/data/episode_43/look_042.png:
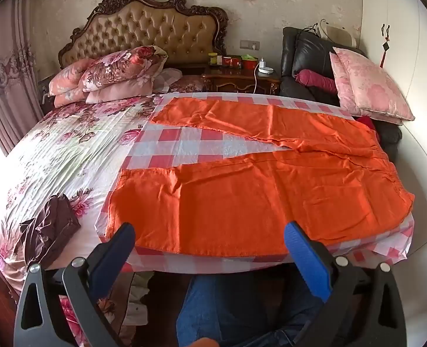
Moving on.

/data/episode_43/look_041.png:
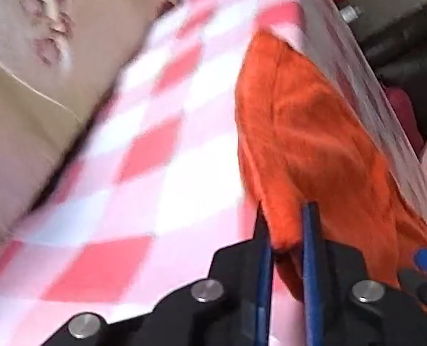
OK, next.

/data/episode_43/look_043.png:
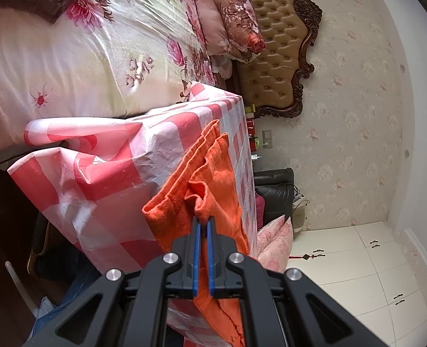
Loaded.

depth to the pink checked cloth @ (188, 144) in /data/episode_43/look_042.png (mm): 436
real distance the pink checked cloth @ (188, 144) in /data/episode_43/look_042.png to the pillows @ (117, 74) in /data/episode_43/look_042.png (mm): 1098
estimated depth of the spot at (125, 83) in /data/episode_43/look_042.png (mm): 1136
